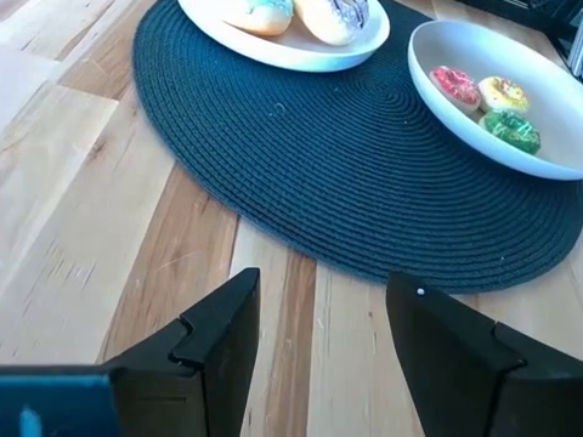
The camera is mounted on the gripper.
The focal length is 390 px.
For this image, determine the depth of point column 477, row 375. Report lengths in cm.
6.5

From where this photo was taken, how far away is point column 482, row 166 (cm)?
30.2

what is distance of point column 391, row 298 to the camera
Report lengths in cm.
10.2

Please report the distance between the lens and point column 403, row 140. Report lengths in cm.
29.6

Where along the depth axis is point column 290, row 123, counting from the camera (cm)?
27.2

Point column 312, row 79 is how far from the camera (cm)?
31.2

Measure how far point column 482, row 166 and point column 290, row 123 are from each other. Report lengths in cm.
15.4

